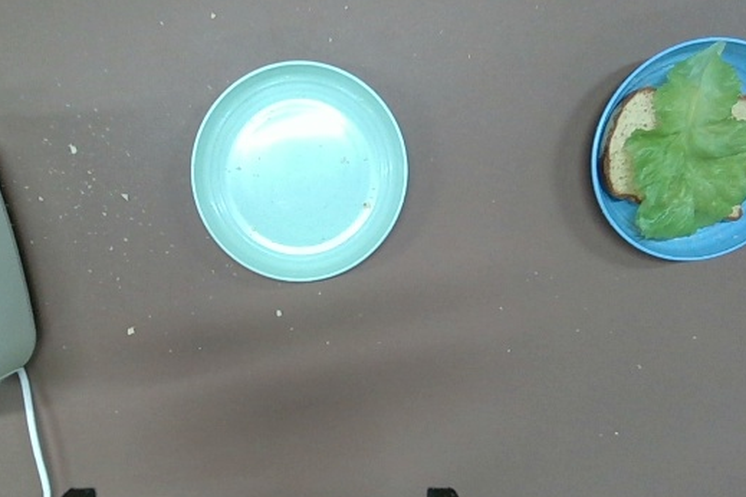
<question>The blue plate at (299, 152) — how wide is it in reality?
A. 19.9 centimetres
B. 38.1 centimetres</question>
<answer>A. 19.9 centimetres</answer>
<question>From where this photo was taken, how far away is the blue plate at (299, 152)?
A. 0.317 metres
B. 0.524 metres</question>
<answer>B. 0.524 metres</answer>
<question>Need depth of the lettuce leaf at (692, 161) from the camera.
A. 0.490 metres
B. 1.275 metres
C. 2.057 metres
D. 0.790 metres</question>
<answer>A. 0.490 metres</answer>
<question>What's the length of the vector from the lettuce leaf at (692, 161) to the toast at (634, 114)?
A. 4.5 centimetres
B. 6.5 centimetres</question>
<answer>B. 6.5 centimetres</answer>
